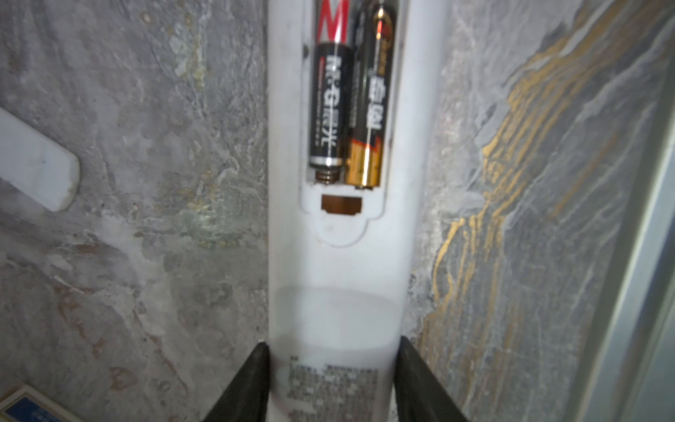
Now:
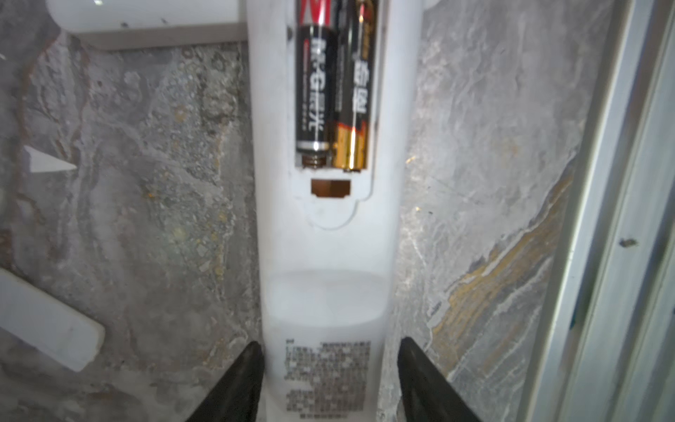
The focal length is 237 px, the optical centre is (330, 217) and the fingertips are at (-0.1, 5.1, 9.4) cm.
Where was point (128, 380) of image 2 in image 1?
[111, 229]
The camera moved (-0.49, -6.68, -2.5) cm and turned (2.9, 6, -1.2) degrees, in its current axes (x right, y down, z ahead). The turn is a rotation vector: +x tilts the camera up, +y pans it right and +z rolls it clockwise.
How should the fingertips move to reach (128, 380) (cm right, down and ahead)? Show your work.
Match in image 1: (111, 229)
Lens distortion: small
With the camera's turn undone = (111, 229) rotated by (-2.9, -6, 1.2) degrees = (59, 238)
Parallax in y = 238 − 380 = -142 px
Pixels from centre = 238 − 217 = 21 px
Depth = (focal length × move down − pixels from centre × move ahead) ÷ parallax = (237 × (-6.68) − 21 × (-2.5)) ÷ (-142) = (-1583.16 − (-52.5)) ÷ (-142) = -1530.66 ÷ (-142) = 10.8 cm
Right of the camera ≈ -9.2 cm
Down from the camera ≈ 7.0 cm
From the fingertips = (right, down, depth) − fingertips = (-9.2, 7.0, 10.8) − (-0.1, 5.1, 9.4) = (-9.1, 1.9, 1.4) cm
Would the fingertips close on that exact spot? no
